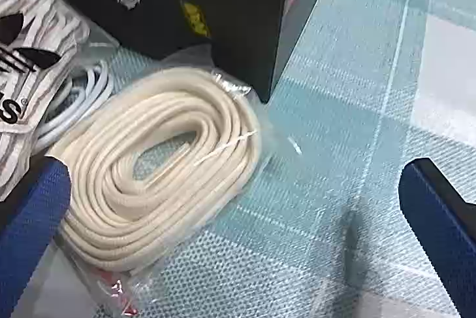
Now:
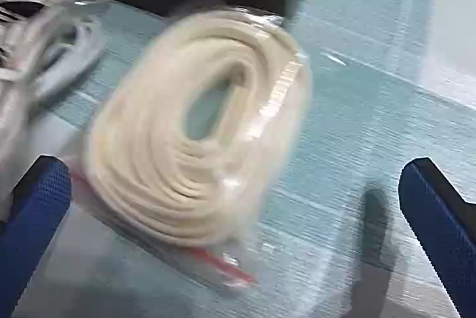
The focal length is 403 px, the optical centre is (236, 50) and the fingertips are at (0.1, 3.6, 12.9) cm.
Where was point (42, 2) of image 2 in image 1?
[56, 51]
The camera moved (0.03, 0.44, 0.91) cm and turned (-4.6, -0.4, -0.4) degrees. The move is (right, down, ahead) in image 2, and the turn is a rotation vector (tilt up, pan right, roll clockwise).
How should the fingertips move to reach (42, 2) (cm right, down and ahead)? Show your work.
Match in image 1: (56, 51)
Lens distortion: too large to triangulate
Depth by eye ≈ 12.1 cm
Right of the camera ≈ -6.4 cm
Down from the camera ≈ -1.6 cm
From the fingertips = (right, down, depth) - fingertips = (-6.4, -1.6, 12.1) - (0.1, 3.6, 12.9) = (-6.5, -5.2, -0.8) cm
Between the fingers? no
